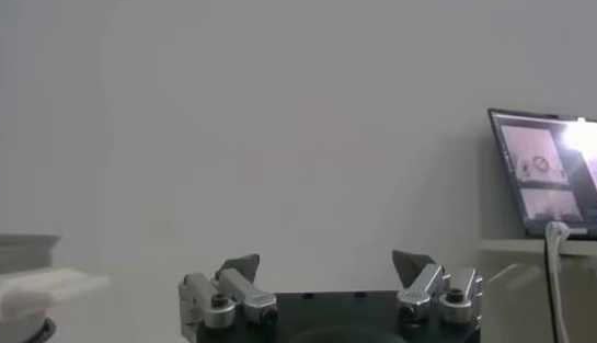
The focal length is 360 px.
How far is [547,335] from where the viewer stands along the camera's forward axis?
62.9cm

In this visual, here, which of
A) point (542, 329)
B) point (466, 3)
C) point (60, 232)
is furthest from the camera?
point (466, 3)

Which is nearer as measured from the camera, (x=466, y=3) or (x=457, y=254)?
(x=457, y=254)

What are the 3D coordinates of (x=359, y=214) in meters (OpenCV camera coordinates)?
(0.110, 0.076, 0.638)

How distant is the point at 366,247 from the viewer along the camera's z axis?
630mm

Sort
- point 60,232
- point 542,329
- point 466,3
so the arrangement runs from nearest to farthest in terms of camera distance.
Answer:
point 60,232 < point 542,329 < point 466,3

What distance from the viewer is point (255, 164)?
624mm

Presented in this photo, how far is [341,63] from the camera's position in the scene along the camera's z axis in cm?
68.1

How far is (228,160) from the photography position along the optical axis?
617 millimetres

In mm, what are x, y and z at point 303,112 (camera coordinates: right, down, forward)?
(11, -105, 652)

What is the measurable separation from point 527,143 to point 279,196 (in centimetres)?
48.0

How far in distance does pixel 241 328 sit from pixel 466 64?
747 mm

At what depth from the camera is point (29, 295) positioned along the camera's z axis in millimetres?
209

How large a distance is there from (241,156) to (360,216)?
0.767ft

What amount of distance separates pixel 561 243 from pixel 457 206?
0.747ft

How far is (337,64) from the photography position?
679 millimetres

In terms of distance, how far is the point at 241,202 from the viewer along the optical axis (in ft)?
2.004

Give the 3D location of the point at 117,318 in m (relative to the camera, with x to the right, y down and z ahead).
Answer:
(-0.275, 0.224, 0.555)

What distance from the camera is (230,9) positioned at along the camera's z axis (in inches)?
25.91

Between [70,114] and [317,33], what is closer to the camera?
[70,114]

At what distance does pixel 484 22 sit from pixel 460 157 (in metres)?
0.308

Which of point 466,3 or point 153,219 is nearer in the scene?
point 153,219

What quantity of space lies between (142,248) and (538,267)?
0.623 metres
